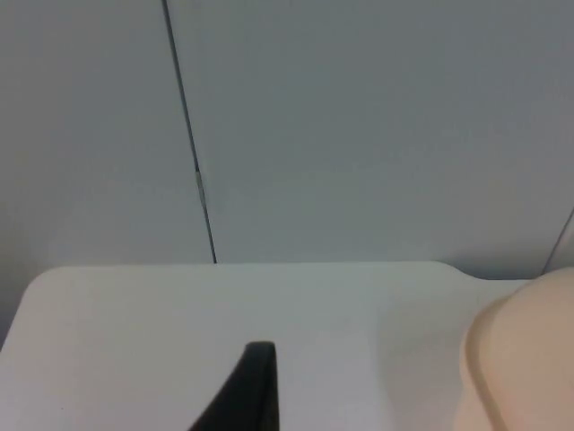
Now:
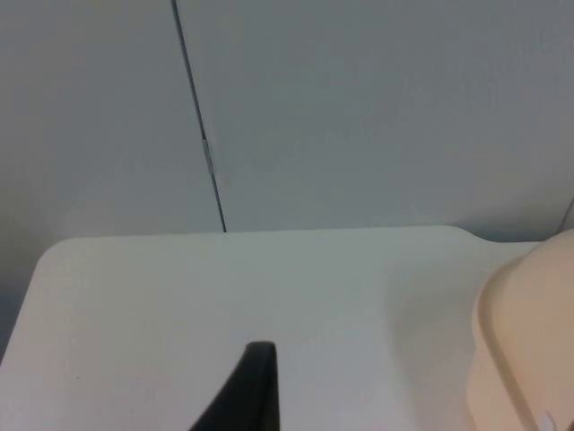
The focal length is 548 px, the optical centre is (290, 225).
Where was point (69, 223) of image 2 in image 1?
[59, 251]
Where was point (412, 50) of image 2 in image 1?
[402, 91]
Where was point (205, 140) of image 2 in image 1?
[199, 172]
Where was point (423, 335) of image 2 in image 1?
[411, 372]
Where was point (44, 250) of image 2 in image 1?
[32, 278]
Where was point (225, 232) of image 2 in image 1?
[215, 263]
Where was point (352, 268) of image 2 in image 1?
[341, 302]
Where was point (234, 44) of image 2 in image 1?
[230, 81]
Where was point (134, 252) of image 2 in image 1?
[123, 282]
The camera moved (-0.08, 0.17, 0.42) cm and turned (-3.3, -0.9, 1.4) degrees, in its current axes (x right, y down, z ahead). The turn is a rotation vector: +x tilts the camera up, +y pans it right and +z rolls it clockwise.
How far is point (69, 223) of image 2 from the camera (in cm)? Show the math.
Same point in image 1: (59, 251)
Lens distortion: small
Without the rotation = (59, 251) rotated by (3.3, 0.9, -1.4) degrees = (70, 225)
Shift in y = 225 − 223 = 2 px, too small to triangulate
Estimated depth ≈ 63.7 cm
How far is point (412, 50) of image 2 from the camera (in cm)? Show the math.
Same point in image 1: (402, 91)
Lens distortion: small
Without the rotation = (402, 91) rotated by (3.3, 0.9, -1.4) degrees = (409, 54)
Shift in y = 54 − 50 = 4 px, too small to triangulate
Estimated depth ≈ 46.7 cm
